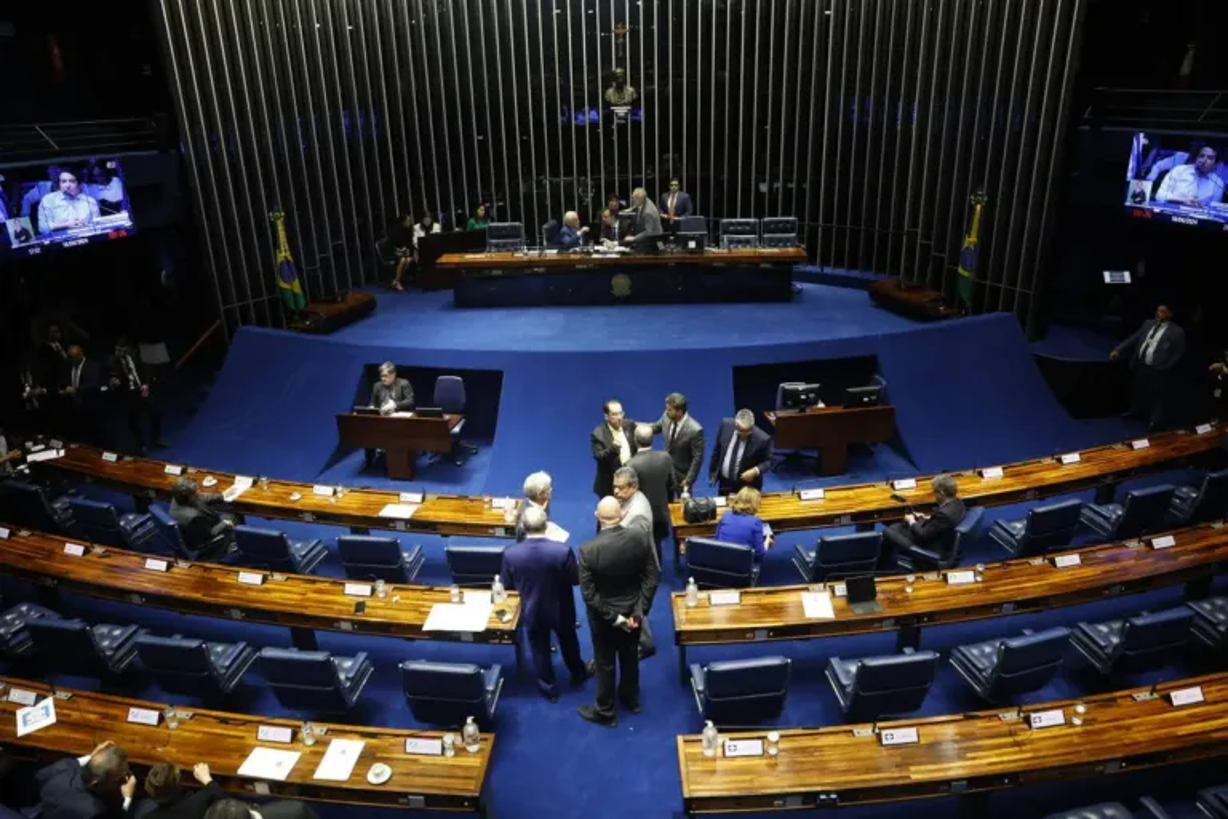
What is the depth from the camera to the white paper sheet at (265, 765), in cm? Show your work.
Opposite edges: (237, 773), (300, 753)
Actual span across the view ≈ 35.5 cm
Span in the image = √((300 - 237)² + (773 - 753)²) = 66 px
Focal length ≈ 880 px
Distance = focal length · actual span / span in the image = 880 · 35.5 / 66 = 473.3 cm
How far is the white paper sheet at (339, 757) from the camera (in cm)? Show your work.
Opposite edges: (313, 778), (364, 741)
Actual span across the view ≈ 33.4 cm
Span in the image = √((364 - 313)² + (778 - 741)²) = 63 px
Distance = focal length · actual span / span in the image = 880 · 33.4 / 63 = 466.5 cm
